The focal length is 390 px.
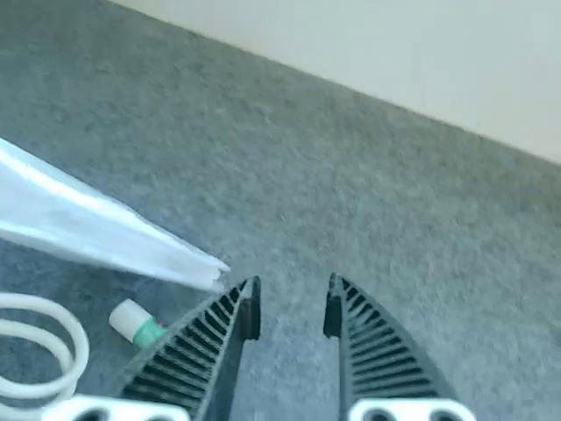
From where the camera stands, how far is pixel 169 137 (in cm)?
37.4

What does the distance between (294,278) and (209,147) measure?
0.504 feet

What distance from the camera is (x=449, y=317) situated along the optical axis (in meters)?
0.312

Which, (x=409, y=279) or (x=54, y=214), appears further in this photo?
(x=409, y=279)

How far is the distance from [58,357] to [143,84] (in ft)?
0.906

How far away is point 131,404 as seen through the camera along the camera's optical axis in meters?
0.072

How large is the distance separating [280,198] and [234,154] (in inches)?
2.57

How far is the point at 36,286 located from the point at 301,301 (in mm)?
185

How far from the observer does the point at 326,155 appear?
39.6 centimetres

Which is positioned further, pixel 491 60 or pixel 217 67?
pixel 217 67

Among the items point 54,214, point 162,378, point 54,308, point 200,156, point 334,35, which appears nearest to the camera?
point 162,378

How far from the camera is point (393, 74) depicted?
1.460 ft

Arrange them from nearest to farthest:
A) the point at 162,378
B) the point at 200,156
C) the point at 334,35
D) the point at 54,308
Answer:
the point at 162,378 < the point at 54,308 < the point at 200,156 < the point at 334,35

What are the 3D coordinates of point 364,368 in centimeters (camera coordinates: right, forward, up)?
(1.6, 8.8, -3.5)

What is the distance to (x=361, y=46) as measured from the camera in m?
0.435

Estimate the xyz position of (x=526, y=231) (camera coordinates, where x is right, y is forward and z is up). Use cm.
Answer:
(22.7, 38.3, -1.9)

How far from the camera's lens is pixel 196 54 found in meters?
0.458

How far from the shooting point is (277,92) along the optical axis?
443mm

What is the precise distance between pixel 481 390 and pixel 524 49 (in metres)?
0.315

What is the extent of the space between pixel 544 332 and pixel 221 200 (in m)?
0.287

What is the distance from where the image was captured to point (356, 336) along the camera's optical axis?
0.325 feet

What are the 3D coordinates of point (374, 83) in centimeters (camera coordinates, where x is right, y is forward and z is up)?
(9.8, 46.1, 14.8)

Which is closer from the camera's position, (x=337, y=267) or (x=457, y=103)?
(x=337, y=267)
